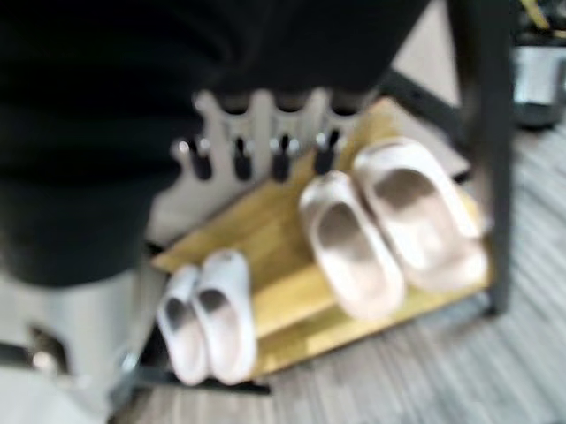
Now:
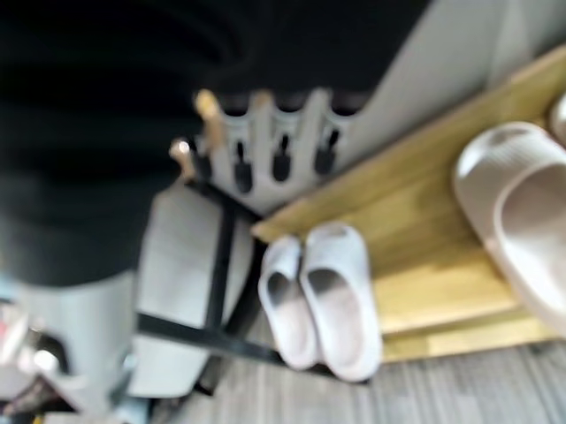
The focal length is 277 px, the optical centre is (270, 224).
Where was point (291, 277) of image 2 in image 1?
[185, 301]
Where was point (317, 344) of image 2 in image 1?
[207, 359]
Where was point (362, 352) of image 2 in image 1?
[238, 355]
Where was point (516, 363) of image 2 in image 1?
[372, 352]
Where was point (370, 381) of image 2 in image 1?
[270, 389]
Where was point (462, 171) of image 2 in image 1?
[304, 205]
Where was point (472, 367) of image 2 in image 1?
[346, 360]
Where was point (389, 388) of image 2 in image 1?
[289, 393]
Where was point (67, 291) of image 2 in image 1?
on the gripper
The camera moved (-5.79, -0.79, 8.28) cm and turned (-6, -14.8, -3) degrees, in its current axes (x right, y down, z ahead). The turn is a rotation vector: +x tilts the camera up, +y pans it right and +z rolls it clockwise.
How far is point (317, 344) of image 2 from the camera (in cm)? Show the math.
In image 1: (207, 359)
Lens distortion: small
With the camera's turn undone = (207, 359) rotated by (6, 14.8, 3) degrees = (275, 320)
Disparity in x = 275 - 317 = -42 px
Pixels from centre = 275 - 270 = 5 px
Depth = (focal length * move right - pixels from centre * move ahead) / disparity = (277 * (-5.79) - 5 * 8.28) / (-42) = (-1603.83 - 41.4) / (-42) = -1645.23 / (-42) = 39.2 cm
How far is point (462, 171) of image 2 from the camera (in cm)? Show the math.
In image 1: (304, 205)
Lens distortion: small
With the camera's turn undone = (304, 205) rotated by (6, 14.8, 3) degrees = (384, 177)
Disparity in x = 384 - 462 = -78 px
Pixels from centre = 384 - 270 = 114 px
Depth = (focal length * move right - pixels from centre * move ahead) / disparity = (277 * (-5.79) - 114 * 8.28) / (-78) = (-1603.83 - 943.92) / (-78) = -2547.75 / (-78) = 32.7 cm
